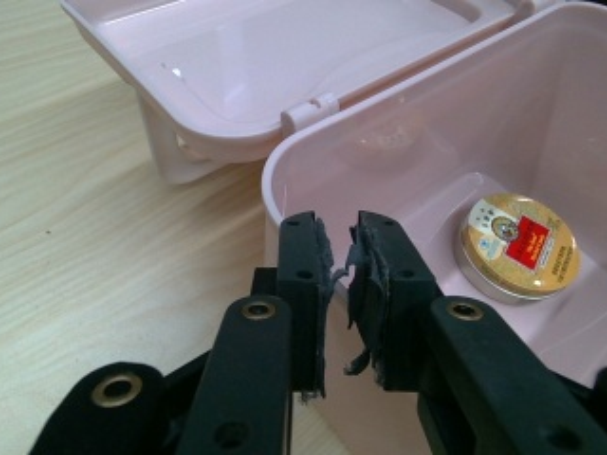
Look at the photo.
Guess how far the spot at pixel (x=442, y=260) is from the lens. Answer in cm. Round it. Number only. 26
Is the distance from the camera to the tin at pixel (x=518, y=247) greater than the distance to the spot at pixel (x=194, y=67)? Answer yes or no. Yes.
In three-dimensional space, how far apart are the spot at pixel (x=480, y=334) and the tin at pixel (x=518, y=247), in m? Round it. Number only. 0.20
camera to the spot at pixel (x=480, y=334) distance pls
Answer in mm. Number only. 66
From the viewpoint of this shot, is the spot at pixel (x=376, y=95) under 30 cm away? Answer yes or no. Yes.
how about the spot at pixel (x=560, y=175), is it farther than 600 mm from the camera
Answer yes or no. No.
